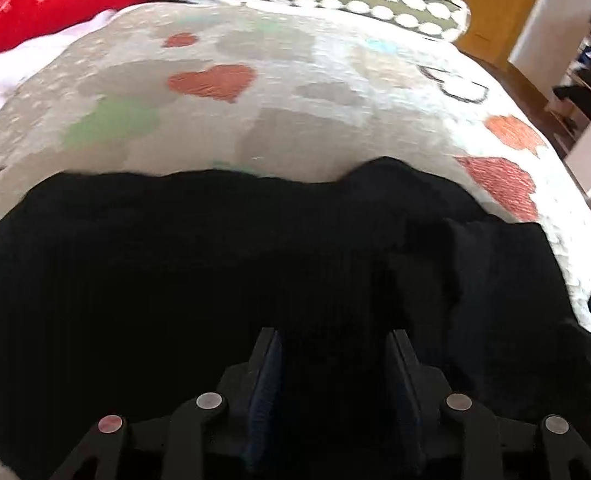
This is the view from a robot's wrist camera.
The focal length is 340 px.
Give the depth of the point at pixel <237, 274> relative to the camera. In cm, please.
=> 14.4
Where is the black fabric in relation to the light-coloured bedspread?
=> on top of the bedspread
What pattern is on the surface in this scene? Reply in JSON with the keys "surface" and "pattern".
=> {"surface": "bedspread", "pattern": "hearts"}
How far are the quilted bedspread at pixel <281, 82> and the point at pixel <237, 274> from each other? In cm, please.
=> 25.3
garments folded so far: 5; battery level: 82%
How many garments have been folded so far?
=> So far, 5 garments have been folded.
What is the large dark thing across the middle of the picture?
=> It is a piece of black cloth or clothing.
